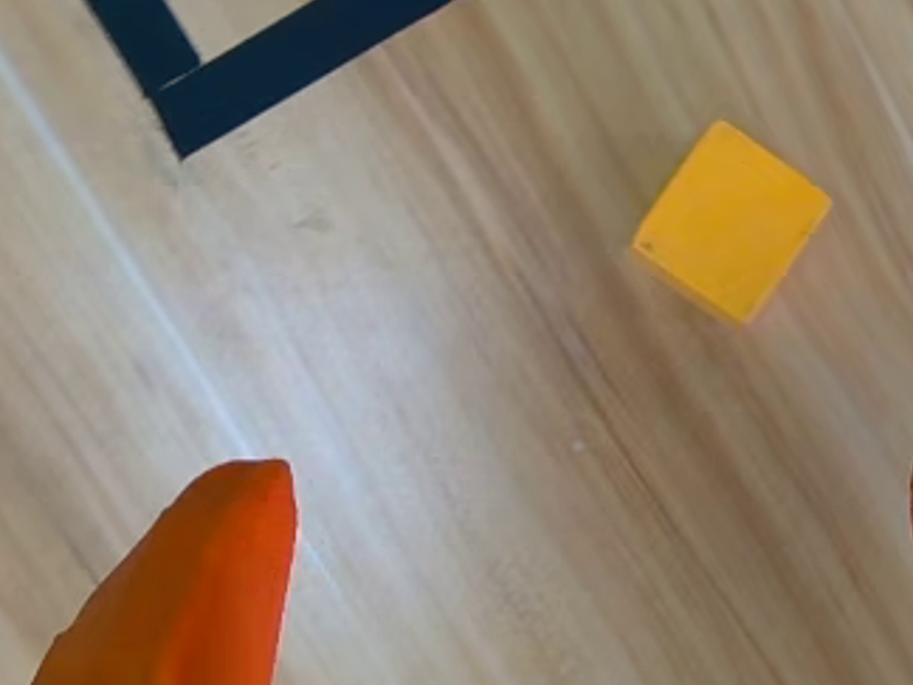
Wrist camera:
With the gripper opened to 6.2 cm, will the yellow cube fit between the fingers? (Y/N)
Y
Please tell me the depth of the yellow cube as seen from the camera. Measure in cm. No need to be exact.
roughly 29 cm
